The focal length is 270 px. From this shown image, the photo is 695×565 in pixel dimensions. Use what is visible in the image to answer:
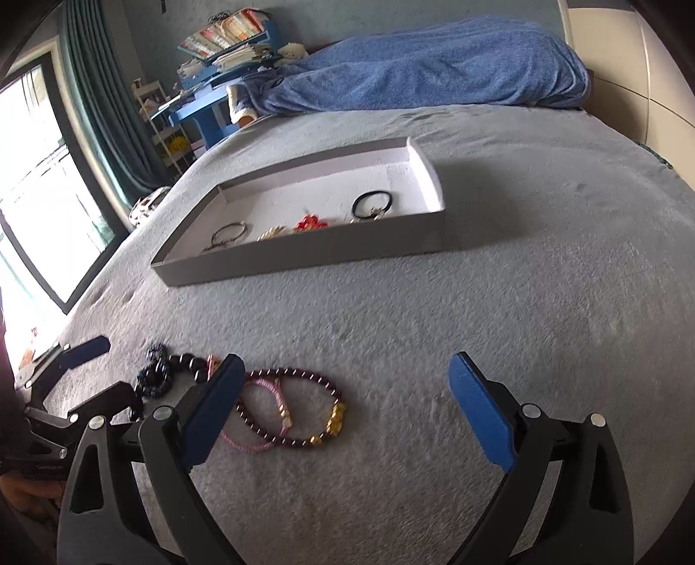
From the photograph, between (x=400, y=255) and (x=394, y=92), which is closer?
(x=400, y=255)

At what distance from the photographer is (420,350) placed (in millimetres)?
146

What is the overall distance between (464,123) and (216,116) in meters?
1.93

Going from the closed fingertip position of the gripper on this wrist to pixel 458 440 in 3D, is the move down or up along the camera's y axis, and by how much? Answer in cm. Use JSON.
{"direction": "down", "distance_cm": 3.8}

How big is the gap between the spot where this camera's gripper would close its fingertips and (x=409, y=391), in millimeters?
39

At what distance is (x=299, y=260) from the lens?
0.707 ft

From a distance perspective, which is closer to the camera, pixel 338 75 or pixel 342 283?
pixel 342 283

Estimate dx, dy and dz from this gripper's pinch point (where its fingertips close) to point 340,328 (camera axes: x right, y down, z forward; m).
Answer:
(-0.003, -0.008, 0.042)

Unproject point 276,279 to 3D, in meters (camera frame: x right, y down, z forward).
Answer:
(-0.057, -0.005, 0.221)

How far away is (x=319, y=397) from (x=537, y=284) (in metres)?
0.16

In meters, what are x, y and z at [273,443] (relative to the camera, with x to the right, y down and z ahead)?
(-0.038, 0.086, 0.123)

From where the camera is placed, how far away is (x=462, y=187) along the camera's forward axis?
0.26m

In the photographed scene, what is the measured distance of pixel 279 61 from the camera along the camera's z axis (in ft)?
3.86

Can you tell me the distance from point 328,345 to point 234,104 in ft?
3.64

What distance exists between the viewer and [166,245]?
10.40 inches

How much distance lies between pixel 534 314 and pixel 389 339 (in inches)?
3.79

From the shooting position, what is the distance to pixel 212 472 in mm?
113

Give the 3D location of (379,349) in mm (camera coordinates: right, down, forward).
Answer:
(21, 38, 154)

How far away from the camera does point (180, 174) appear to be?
69.22 inches

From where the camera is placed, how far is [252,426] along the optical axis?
131 millimetres

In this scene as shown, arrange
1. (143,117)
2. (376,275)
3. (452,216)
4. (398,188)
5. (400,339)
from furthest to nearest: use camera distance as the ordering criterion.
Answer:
(143,117), (398,188), (452,216), (376,275), (400,339)

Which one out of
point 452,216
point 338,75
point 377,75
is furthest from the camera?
point 338,75

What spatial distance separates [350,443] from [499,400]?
0.255 ft

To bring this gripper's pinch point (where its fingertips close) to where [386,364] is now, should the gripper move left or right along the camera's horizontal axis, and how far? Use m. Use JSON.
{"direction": "right", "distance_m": 0.023}

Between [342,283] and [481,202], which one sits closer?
[342,283]

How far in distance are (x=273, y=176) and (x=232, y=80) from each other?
1.29 m

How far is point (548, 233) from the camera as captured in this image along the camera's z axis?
18.2 cm
